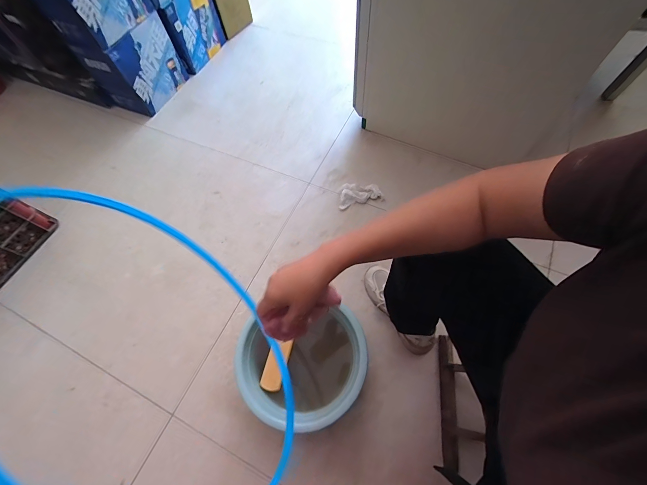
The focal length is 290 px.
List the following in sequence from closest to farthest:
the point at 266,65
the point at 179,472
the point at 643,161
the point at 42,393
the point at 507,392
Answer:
the point at 643,161 < the point at 507,392 < the point at 179,472 < the point at 42,393 < the point at 266,65

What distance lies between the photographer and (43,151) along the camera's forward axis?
114.9 centimetres

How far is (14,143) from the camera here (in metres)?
1.143

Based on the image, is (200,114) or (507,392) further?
(200,114)

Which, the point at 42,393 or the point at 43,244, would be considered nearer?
the point at 42,393

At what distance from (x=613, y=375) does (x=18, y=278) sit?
139.6cm

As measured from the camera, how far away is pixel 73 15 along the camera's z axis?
2.887 feet

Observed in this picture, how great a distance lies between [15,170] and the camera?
43.11 inches

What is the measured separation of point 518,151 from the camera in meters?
1.209

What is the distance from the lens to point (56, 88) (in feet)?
4.196

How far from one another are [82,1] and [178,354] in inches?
43.25

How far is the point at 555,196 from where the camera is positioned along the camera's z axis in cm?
27.8

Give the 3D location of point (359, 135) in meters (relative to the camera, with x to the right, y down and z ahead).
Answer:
(0.143, -0.419, 1.124)

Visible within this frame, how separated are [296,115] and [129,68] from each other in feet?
2.065

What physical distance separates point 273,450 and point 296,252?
529mm

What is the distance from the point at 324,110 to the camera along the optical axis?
111.1cm

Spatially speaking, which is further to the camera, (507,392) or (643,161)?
(507,392)

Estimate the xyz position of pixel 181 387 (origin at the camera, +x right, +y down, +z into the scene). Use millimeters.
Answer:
(-391, 399, 788)

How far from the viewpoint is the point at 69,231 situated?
0.947 m

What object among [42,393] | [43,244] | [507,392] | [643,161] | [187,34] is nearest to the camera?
[643,161]

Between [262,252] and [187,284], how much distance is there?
24.3cm

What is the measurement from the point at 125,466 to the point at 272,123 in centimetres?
116.1

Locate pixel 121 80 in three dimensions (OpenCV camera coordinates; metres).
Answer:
(-0.752, -0.602, 1.066)
